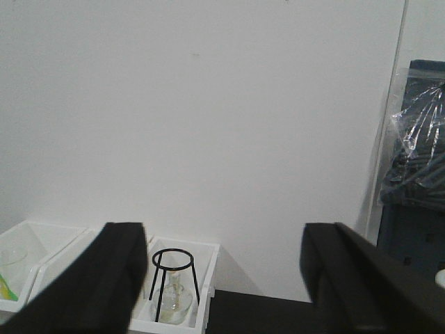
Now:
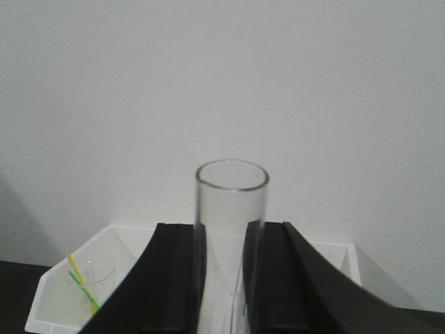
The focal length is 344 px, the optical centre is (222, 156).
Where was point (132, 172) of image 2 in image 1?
[51, 176]
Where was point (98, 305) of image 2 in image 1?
[8, 281]
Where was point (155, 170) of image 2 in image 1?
[72, 177]
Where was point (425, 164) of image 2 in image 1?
[269, 190]
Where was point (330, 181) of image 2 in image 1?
[207, 196]
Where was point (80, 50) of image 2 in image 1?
[19, 73]
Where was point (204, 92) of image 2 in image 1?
[119, 120]
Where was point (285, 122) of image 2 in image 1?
[178, 150]
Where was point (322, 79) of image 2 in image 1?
[206, 123]
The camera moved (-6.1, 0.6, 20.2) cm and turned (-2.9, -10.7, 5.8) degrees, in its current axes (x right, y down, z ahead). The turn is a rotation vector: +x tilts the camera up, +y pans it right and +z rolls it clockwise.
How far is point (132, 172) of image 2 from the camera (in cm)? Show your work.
In image 1: (51, 176)
Lens distortion: small
Corrected for the turn = (51, 176) rotated by (2.9, 10.7, -5.8) degrees = (127, 171)
Shift in x = 127 - 132 = -5 px, too small to triangulate
Depth by eye ≈ 67.1 cm
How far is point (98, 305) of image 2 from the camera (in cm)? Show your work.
In image 1: (8, 281)
Lens distortion: small
Corrected for the turn = (8, 281) rotated by (2.9, 10.7, -5.8) degrees = (102, 268)
Shift in y = 268 - 305 = -37 px
Pixels from centre = 268 - 156 = 112 px
Depth = (focal length * move down - pixels from centre * move ahead) / shift = (344 * 0.6 - 112 * 20.2) / (-37) = (206.4 - 2262.4) / (-37) = -2056 / (-37) = 55.6 cm
